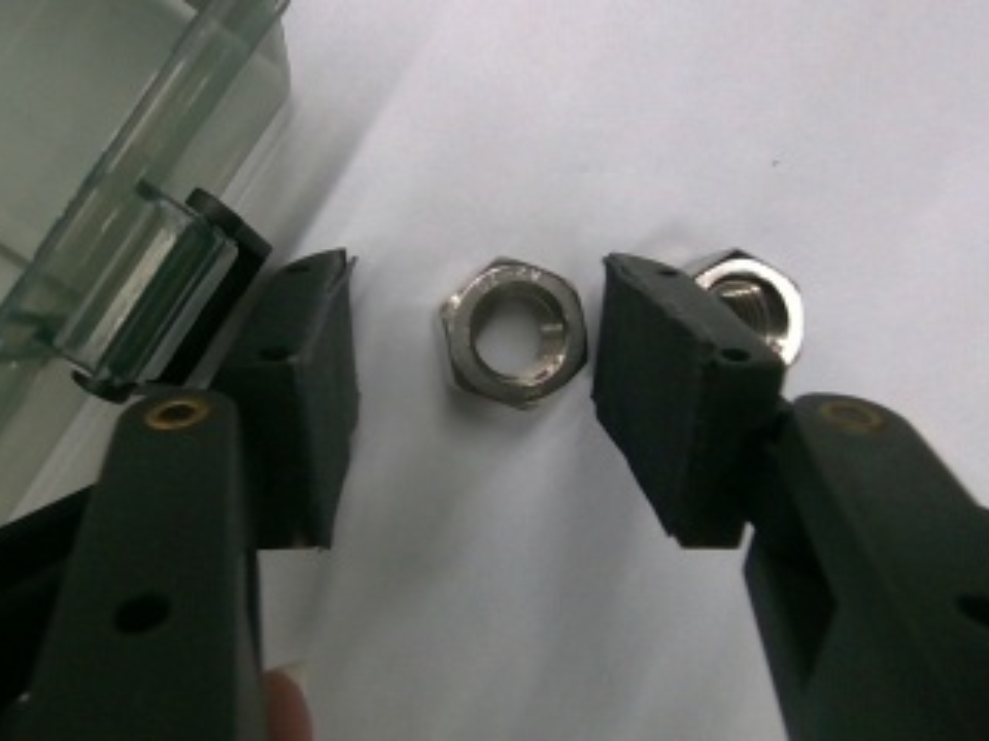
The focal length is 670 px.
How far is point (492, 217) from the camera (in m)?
0.109
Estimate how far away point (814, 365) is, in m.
0.117
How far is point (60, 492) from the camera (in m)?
0.102
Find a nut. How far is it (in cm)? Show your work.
Position in the image: (508, 285)
Edges: (455, 383), (572, 287)
Apparent size = sqrt((572 - 455)^2 + (383 - 287)^2) = 151 px
Physical size ≈ 2.2 cm
Distance from the camera = focal length * physical size / apparent size = 670 * 2.2 / 151 = 9.8 cm
